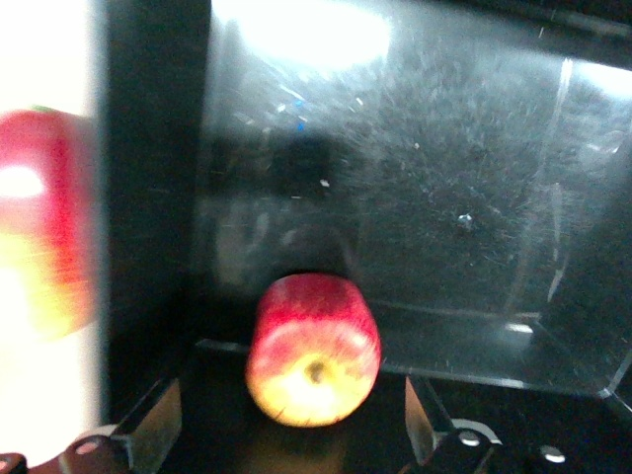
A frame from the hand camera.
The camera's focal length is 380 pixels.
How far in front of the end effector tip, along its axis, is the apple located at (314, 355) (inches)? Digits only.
0.8

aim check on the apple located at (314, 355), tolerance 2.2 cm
Yep.

